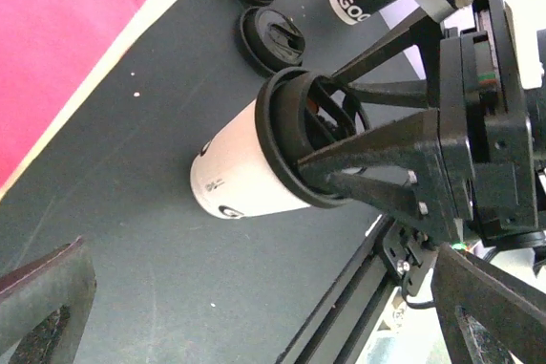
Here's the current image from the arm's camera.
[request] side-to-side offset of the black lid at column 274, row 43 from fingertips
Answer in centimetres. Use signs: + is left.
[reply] -0.7
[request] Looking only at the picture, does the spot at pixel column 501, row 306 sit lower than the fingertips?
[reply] yes
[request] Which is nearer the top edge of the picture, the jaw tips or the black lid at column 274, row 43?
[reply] the black lid at column 274, row 43
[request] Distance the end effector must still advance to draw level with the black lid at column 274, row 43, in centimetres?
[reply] 31.5
